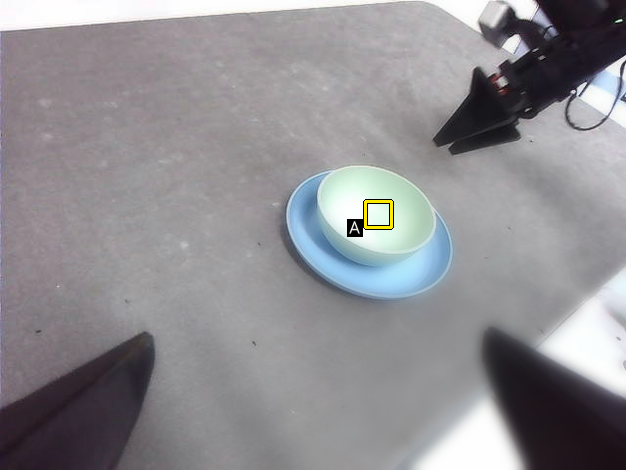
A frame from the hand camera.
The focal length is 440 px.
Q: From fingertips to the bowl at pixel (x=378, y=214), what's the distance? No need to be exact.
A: 17 in
